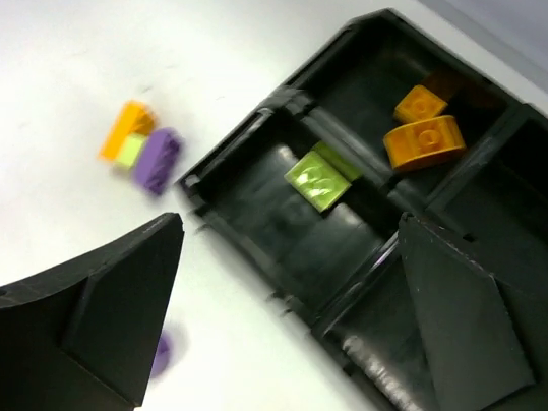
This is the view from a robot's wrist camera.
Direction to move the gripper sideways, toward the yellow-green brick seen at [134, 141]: left.
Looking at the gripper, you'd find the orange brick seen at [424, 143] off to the right in this shot.
